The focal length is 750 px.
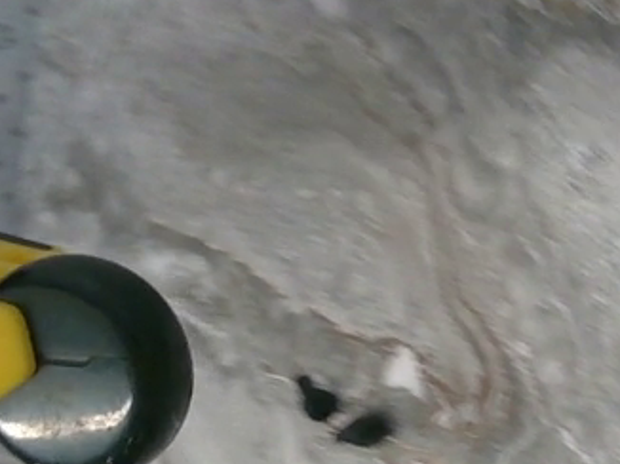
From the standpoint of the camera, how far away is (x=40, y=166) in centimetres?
66.8

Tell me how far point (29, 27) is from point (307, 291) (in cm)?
54.5

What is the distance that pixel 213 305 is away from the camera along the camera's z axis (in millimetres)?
407

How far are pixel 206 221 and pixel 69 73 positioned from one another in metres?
0.28

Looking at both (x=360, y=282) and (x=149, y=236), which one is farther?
(x=149, y=236)

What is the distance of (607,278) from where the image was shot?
0.717 ft

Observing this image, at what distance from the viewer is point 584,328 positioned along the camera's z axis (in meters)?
0.22

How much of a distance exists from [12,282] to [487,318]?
15.7cm

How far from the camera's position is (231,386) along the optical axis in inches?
15.09

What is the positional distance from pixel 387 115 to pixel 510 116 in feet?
0.22

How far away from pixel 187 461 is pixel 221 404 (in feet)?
0.16

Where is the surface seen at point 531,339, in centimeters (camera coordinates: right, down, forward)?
(7.3, 3.5, 23.8)

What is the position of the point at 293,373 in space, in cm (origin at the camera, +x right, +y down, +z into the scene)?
(-0.7, 6.6, 34.1)

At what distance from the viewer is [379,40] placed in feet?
1.06

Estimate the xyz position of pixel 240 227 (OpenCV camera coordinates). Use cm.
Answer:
(-3.5, -0.2, 39.3)

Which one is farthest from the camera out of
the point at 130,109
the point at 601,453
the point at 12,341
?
the point at 130,109

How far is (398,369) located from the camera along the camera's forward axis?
287 millimetres

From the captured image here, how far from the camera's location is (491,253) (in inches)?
10.12

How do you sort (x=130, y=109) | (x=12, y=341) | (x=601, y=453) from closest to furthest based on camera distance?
(x=12, y=341) < (x=601, y=453) < (x=130, y=109)

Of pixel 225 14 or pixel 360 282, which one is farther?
pixel 225 14

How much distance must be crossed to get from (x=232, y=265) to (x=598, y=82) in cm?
22.0

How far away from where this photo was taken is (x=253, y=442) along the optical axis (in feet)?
1.18

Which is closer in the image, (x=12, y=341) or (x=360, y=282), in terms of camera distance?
(x=12, y=341)
